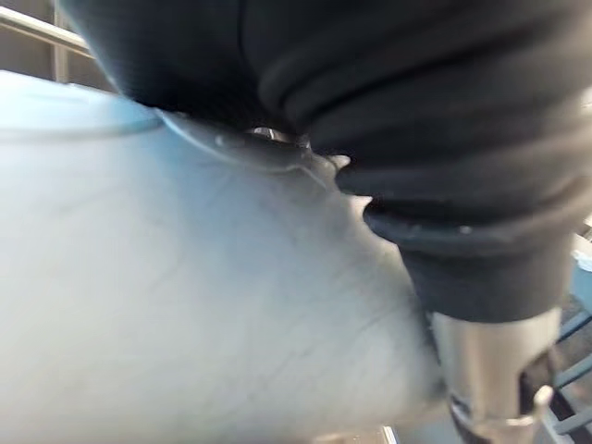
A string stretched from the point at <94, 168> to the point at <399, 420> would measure 11 cm.
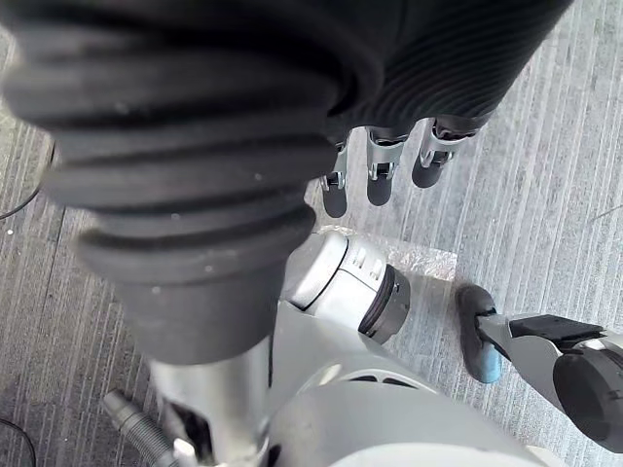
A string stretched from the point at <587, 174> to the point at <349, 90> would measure 76 cm.
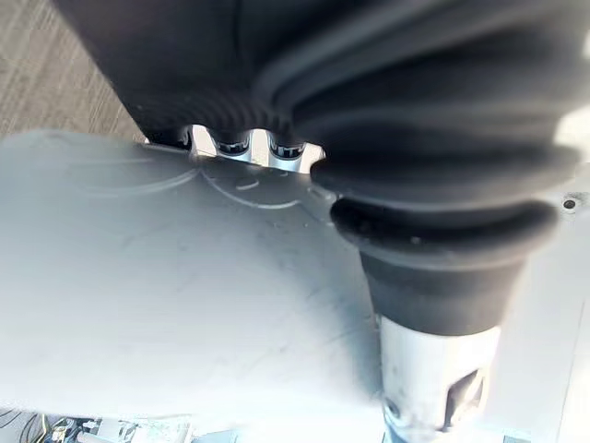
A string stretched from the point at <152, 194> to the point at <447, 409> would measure 11 cm.
